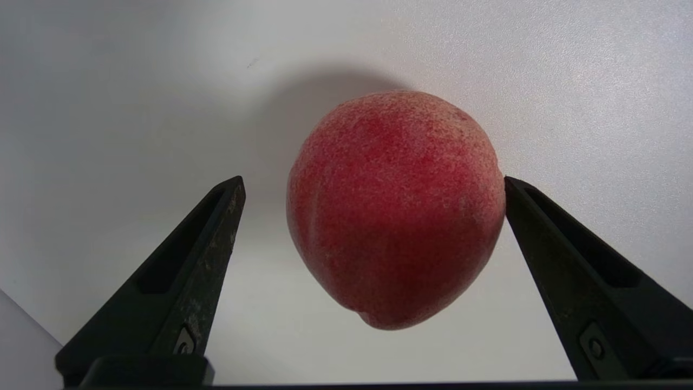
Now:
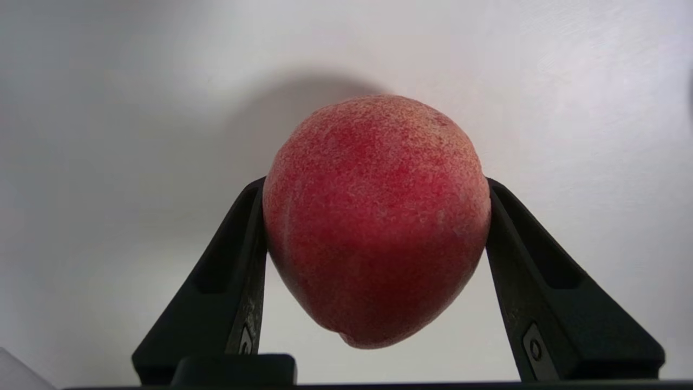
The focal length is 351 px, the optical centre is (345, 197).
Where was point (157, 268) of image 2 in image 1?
hidden
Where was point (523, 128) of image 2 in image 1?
[575, 118]
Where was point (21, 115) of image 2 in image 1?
[67, 72]
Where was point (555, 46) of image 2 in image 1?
[620, 35]
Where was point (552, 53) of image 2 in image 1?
[616, 42]
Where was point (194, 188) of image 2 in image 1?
[232, 158]
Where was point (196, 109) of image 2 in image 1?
[244, 76]
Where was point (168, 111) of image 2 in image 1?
[214, 76]
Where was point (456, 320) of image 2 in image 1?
[482, 311]
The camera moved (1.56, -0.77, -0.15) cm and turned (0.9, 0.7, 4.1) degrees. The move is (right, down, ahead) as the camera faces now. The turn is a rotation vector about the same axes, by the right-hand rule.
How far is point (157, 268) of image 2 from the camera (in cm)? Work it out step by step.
Match in image 1: hidden, so can't triangulate
Estimated depth ≈ 18.7 cm
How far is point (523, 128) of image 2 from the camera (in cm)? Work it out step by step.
Match in image 1: (575, 118)
Lens distortion: small
With the camera's turn undone = (575, 118) rotated by (-0.9, -0.7, -4.1) degrees = (562, 108)
Shift in x = 562 - 523 = 39 px
Pixels from centre = 562 - 345 = 217 px
Depth = (focal length · move right - pixels from centre · move ahead) / shift = (351 · 1.56 - 217 · (-0.15)) / 39 = (547.56 - (-32.55)) / 39 = 580.11 / 39 = 14.9 cm
